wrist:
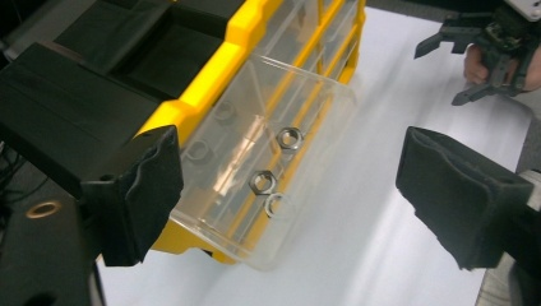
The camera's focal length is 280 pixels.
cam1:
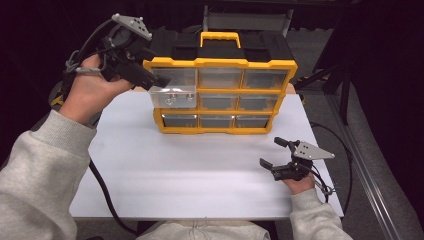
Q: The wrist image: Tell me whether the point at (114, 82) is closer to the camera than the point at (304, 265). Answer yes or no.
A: Yes.
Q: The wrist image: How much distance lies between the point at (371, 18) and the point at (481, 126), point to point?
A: 0.300 metres.
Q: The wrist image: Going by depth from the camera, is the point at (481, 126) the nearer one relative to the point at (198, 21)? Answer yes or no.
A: No.
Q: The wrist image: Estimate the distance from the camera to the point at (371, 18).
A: 0.572 metres.
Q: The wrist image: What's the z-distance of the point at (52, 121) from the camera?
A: 0.163 metres.
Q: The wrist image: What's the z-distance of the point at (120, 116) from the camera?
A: 0.157 metres.
